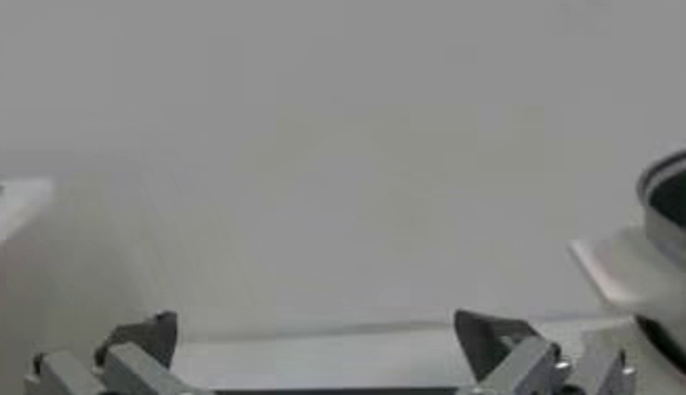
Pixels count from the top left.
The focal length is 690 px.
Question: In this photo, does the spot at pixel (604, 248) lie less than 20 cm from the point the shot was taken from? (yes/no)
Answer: no

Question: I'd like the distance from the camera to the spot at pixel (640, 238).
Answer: 39.2 cm

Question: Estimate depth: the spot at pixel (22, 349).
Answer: 75.6 cm

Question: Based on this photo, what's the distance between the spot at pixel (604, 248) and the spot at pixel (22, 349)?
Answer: 63.7 cm

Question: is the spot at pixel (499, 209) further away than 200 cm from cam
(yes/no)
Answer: no

